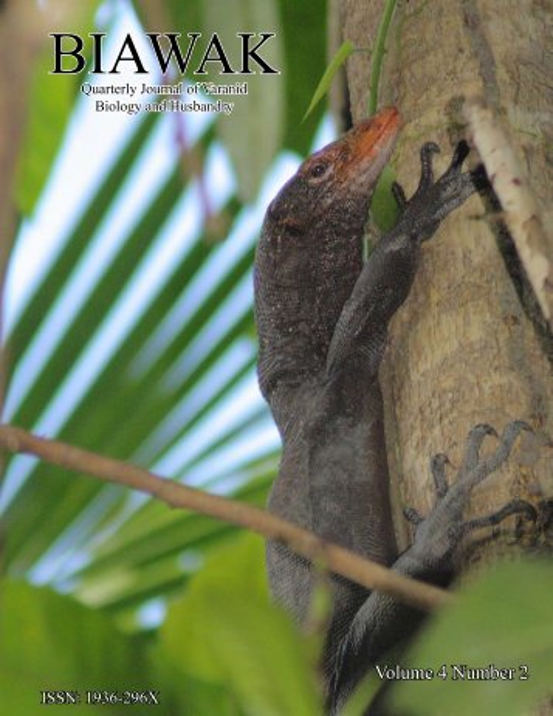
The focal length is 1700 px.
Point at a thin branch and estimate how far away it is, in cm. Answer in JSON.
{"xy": [515, 200], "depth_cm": 64.1}
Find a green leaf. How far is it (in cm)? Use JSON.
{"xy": [330, 75], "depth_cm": 80.7}
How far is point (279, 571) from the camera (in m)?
0.97
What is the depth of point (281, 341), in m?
1.05
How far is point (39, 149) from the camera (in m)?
0.76
